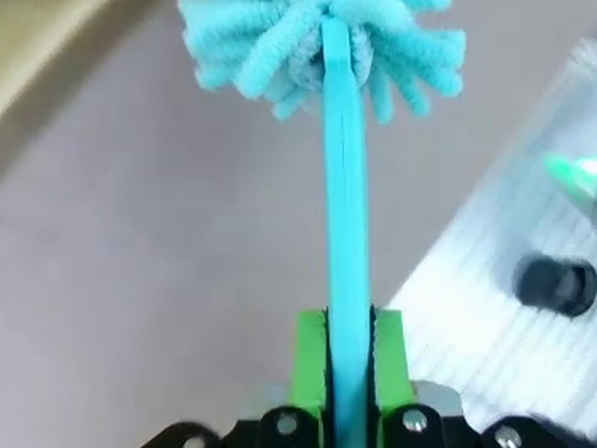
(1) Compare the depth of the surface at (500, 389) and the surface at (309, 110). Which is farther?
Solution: The surface at (500, 389).
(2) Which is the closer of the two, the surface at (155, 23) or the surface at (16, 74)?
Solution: The surface at (16, 74) is in front.
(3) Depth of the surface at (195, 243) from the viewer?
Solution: It's 56.8 cm away.
